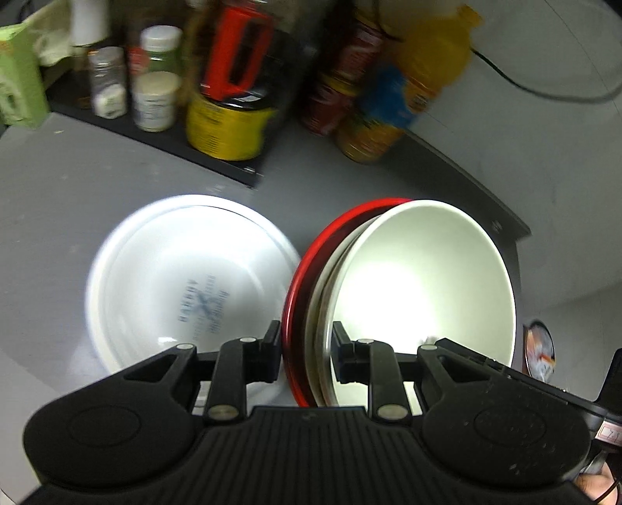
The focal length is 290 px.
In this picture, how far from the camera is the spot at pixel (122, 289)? 8.7 in.
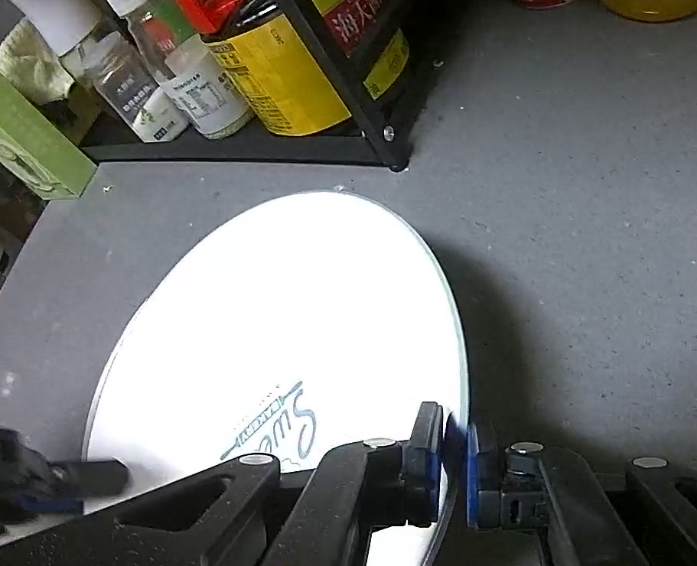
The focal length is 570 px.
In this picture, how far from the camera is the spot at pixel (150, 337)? 9.6 in.
